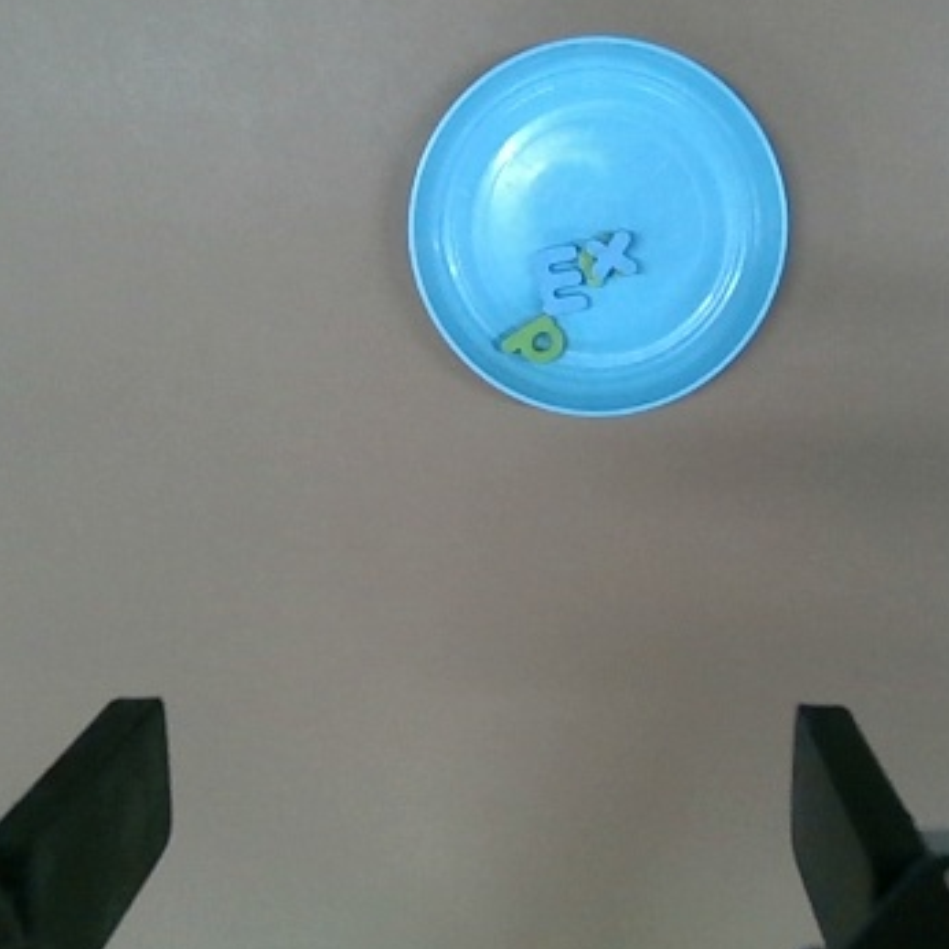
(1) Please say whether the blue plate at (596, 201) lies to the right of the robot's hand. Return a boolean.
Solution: true
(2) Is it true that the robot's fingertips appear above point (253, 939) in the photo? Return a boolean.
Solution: true
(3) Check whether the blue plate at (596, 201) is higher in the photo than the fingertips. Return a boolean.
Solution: true
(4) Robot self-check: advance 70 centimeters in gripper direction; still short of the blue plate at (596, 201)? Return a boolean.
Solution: false
